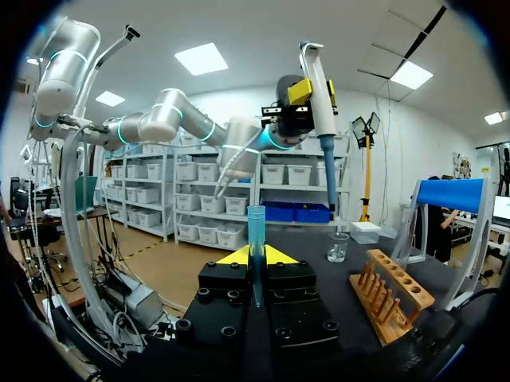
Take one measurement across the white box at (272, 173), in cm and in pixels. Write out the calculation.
Physical size ≈ 24.8 cm
Opposite edges: (262, 173), (283, 174)
Size in the image = √((283 − 262)² + (174 − 173)²) = 21 px
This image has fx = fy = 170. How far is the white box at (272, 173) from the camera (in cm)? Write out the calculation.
Distance = focal length × physical size / size in the image = 170 × 24.8 / 21 = 200.8 cm
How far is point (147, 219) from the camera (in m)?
2.369
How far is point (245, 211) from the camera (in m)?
2.106
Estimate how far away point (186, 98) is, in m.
0.506
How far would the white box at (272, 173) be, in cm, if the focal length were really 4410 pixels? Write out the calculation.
Distance = focal length × physical size / size in the image = 4410 × 24.8 / 21 = 5208.0 cm
